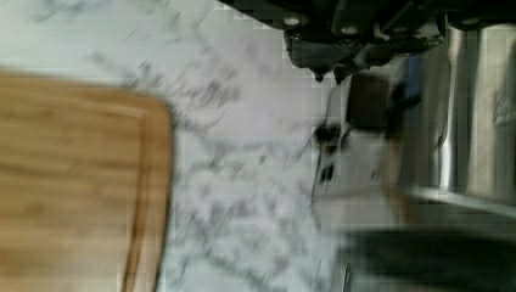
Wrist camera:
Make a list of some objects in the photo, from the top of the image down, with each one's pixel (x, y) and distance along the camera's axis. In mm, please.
1. wooden cutting board: [85, 170]; 332 mm
2. metallic silver appliance: [458, 170]; 216 mm

